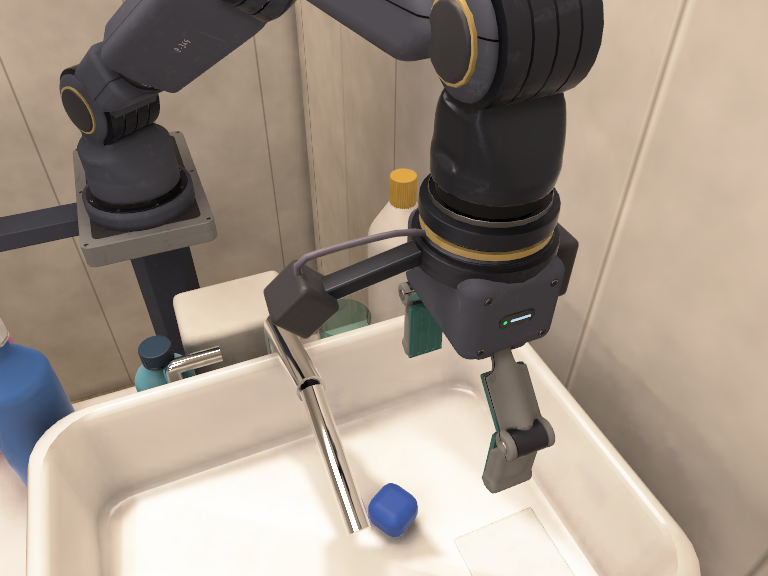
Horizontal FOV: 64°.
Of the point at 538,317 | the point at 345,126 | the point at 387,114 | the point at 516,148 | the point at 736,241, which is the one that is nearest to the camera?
the point at 516,148

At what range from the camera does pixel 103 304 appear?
162.6 cm

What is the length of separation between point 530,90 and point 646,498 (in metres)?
0.405

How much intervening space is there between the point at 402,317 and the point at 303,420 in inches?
6.23

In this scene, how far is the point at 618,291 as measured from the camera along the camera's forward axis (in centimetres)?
57.9

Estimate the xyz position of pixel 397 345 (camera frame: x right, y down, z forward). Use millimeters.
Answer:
(15, 63, 669)

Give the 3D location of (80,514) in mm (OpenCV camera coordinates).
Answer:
(-278, 207, 561)

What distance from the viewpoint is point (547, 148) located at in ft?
0.797

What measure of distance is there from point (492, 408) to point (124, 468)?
45.5cm

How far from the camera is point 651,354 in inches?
22.00

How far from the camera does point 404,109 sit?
36.92 inches

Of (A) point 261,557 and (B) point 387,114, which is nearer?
(A) point 261,557

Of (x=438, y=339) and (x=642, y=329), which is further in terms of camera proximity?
(x=642, y=329)

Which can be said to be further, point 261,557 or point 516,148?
point 261,557

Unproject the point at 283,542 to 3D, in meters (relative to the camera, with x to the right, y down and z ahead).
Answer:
(-0.097, 0.246, 0.592)

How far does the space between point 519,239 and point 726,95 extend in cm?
26.8

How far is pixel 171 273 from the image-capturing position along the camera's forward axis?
0.967 meters

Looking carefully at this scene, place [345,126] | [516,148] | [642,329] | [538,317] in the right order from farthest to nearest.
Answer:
1. [345,126]
2. [642,329]
3. [538,317]
4. [516,148]

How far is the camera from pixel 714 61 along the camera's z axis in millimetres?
423

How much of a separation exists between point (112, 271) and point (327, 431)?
4.185ft

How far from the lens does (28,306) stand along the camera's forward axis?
5.066 ft

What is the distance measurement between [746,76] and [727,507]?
13.73 inches

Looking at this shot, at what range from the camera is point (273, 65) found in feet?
4.635
